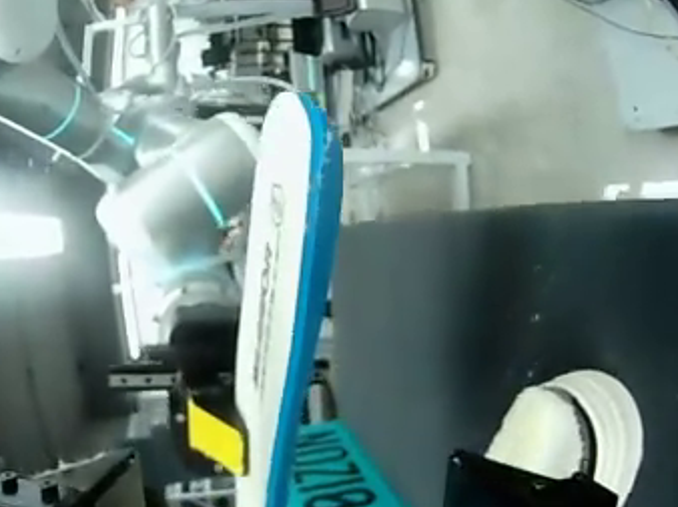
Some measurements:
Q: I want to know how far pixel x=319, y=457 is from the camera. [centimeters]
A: approximately 63.6 centimeters
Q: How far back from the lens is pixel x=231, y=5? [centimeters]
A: approximately 174.7 centimeters
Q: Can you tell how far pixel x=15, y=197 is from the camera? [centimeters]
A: approximately 325.9 centimeters
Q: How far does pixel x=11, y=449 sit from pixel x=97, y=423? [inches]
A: approximately 83.0 inches
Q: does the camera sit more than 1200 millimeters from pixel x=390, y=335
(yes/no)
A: no
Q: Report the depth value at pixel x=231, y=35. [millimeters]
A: approximately 3189 millimeters
